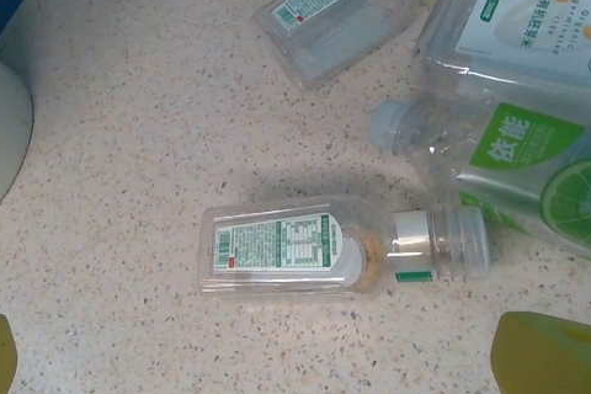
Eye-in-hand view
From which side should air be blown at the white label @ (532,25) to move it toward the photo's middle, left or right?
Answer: right
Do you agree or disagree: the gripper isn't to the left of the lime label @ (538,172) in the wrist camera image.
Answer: disagree
